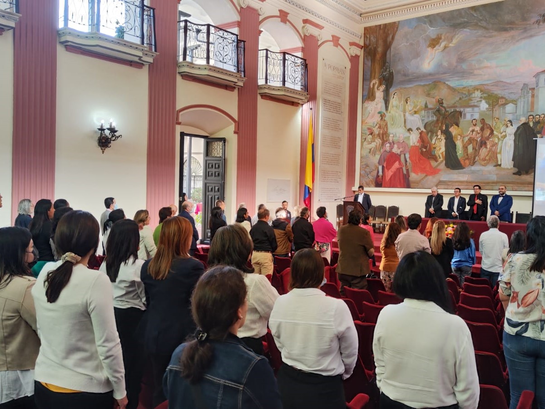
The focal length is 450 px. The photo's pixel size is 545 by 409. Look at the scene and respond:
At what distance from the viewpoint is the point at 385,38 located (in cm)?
1394

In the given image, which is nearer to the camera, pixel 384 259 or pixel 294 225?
pixel 384 259

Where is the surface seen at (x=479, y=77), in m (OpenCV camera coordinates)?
(5.76, -3.53, 12.23)

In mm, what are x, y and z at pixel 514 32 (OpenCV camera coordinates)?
(6481, -4607, 11736)

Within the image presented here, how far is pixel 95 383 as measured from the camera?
186cm

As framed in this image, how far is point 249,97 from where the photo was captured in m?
11.3

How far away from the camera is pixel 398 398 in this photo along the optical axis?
1.74 m

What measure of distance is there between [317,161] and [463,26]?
5.62 metres

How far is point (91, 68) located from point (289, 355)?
25.6 ft

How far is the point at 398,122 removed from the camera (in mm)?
13553

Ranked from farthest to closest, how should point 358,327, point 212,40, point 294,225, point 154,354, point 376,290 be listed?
point 212,40 > point 294,225 > point 376,290 > point 358,327 > point 154,354

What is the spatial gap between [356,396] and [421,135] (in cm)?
1208

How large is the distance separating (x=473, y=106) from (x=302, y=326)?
12.1 m

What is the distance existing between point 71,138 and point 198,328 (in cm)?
772

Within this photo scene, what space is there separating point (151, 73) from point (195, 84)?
1142 millimetres

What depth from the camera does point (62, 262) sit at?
73.3 inches

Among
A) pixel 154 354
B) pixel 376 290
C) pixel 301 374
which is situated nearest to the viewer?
pixel 301 374

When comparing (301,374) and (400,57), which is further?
(400,57)

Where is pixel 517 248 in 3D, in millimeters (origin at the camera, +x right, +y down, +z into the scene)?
(1712, 309, 3052)

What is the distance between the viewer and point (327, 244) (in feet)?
23.6

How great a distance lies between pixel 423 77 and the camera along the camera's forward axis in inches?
518

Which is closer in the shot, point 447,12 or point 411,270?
point 411,270

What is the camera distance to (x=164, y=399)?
102 inches
